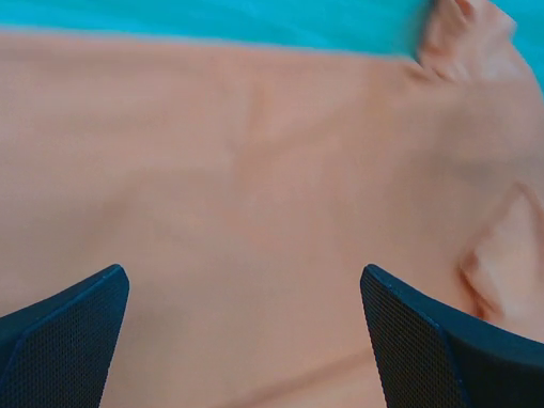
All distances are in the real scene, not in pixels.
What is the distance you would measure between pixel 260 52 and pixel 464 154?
0.730 feet

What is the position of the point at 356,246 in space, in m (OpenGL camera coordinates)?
(0.062, -0.031, -0.310)

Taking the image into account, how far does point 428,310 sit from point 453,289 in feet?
0.951

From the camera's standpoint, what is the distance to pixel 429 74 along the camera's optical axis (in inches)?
15.27

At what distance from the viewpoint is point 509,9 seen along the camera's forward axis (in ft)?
1.575

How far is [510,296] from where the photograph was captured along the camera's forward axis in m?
0.402

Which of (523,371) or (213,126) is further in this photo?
(213,126)

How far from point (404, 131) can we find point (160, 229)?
0.740 feet

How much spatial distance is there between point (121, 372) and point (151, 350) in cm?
1.8

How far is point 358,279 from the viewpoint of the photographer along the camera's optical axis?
0.306 metres

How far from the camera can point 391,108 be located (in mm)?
353

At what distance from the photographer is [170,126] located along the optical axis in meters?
0.249

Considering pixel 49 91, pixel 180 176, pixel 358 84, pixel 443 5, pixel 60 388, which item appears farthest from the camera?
pixel 443 5

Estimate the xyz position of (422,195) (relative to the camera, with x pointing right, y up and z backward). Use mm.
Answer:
(127, 6, -357)

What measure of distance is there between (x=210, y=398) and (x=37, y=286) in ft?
0.371

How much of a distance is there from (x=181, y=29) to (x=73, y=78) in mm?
76

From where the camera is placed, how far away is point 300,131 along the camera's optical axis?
0.299 metres

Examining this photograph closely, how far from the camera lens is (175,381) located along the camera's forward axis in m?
0.227

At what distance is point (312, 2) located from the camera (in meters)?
0.325

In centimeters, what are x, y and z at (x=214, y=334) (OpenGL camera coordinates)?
(-3.4, -7.7, -24.3)

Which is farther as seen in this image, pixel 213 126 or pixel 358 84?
pixel 358 84

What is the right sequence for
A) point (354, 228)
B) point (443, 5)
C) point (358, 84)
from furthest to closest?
point (443, 5) → point (358, 84) → point (354, 228)

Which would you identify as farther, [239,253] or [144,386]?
[239,253]
